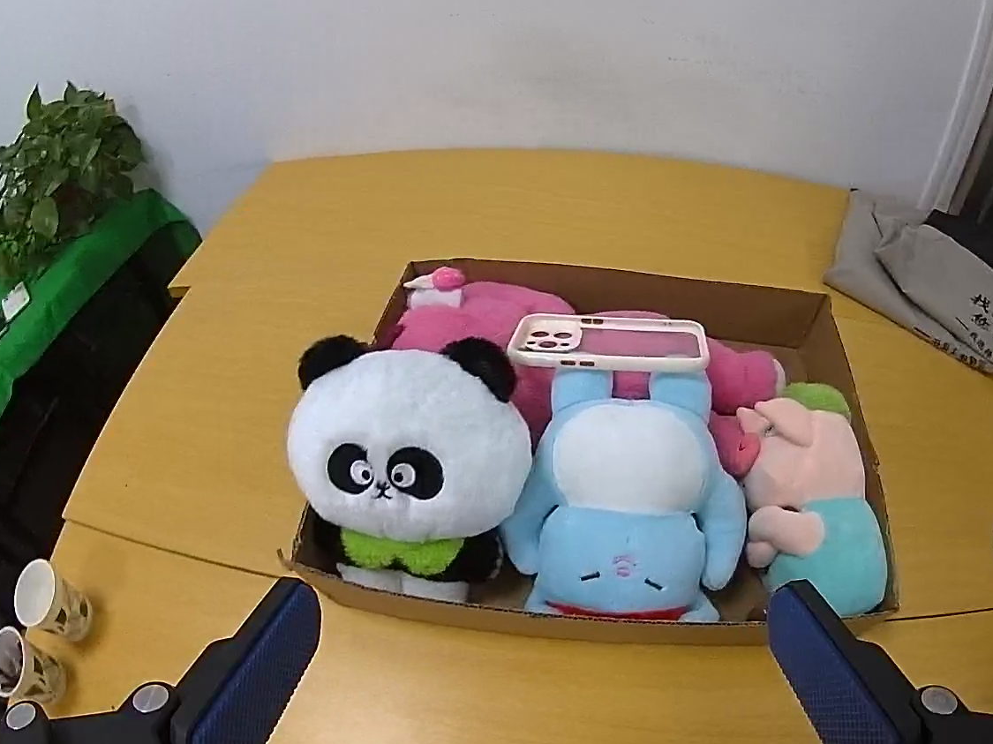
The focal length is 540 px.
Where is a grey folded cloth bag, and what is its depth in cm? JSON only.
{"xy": [922, 283], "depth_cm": 61.6}
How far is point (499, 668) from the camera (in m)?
0.385
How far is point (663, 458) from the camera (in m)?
0.348
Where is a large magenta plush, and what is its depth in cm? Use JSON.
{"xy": [490, 323], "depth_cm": 43.7}
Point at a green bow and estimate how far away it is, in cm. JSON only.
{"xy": [402, 554], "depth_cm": 35.7}
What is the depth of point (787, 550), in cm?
34.6
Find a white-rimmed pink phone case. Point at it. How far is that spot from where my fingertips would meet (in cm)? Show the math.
Where the fingertips would meet: at (543, 563), depth: about 13.1 cm
White-rimmed pink phone case: at (609, 345), depth: about 42.0 cm
Forward = object depth - fingertip depth = 42.0 - 13.1 = 28.9 cm
Right of the fingertips: about 5.1 cm
Down from the fingertips: about -9.5 cm
Distance = sqrt(forward^2 + right^2 + down^2) = sqrt(28.9^2 + 5.1^2 + (-9.5)^2) = 30.8 cm
